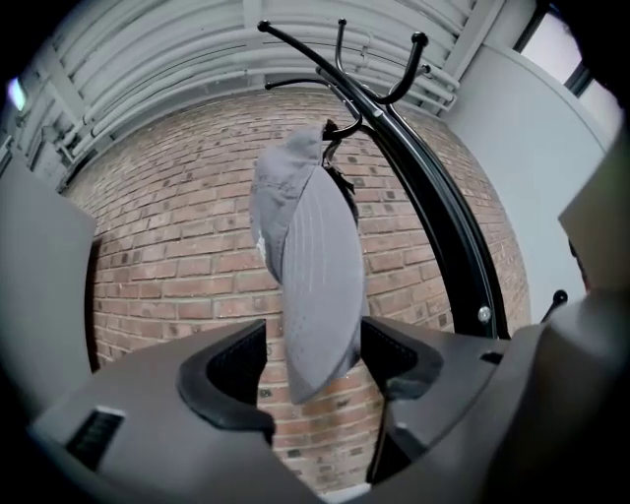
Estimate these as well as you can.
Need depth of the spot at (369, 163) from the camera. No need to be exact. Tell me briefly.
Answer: The camera sees the spot at (369, 163) at a depth of 54 cm.
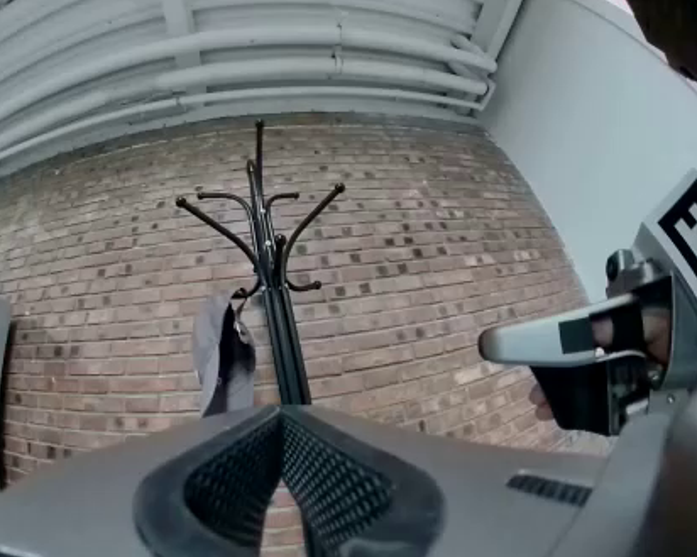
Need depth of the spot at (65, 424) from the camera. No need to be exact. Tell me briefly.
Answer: The camera sees the spot at (65, 424) at a depth of 40 cm.
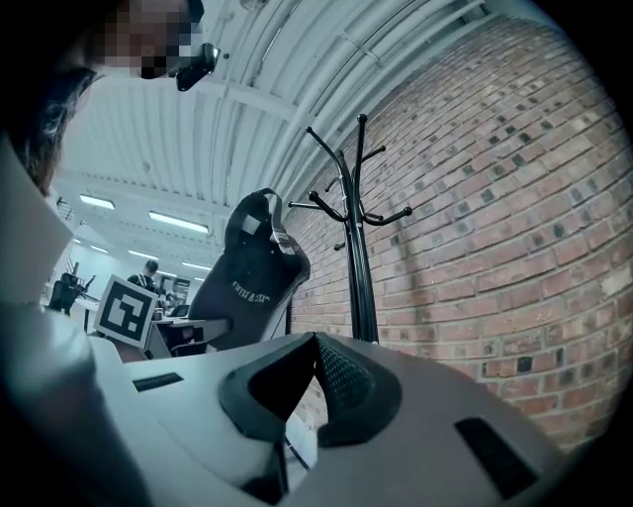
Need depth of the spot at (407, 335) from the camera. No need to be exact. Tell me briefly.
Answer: The camera sees the spot at (407, 335) at a depth of 42 cm.
